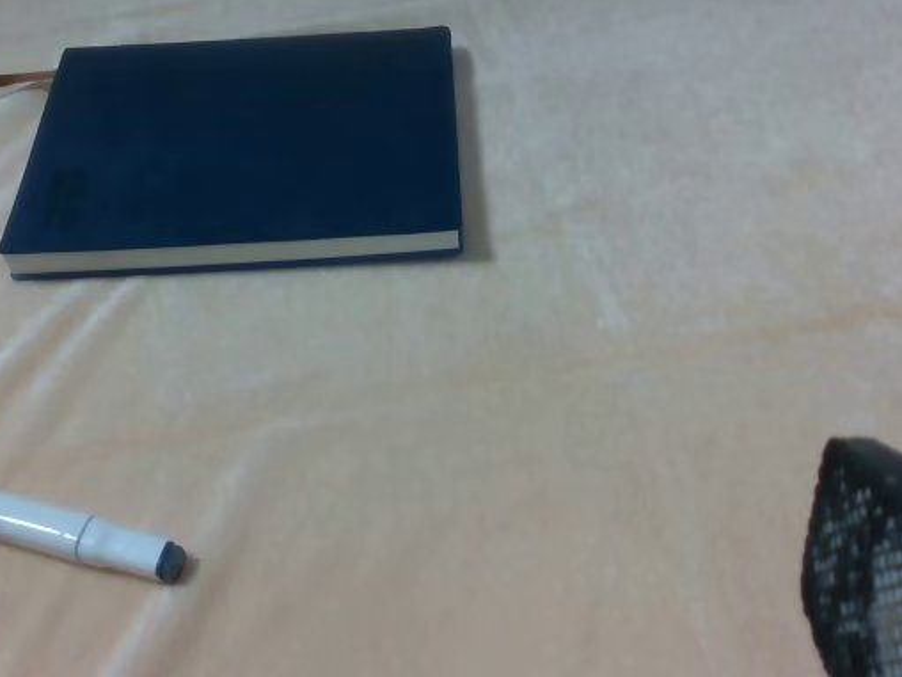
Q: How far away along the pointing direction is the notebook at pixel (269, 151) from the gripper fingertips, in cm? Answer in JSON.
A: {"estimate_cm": 40.2}
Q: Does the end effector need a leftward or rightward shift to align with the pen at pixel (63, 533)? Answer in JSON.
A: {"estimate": "left"}
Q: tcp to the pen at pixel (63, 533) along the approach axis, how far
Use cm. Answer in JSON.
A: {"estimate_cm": 22.7}
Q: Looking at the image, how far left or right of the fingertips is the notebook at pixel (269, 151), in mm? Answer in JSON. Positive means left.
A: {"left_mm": 33}
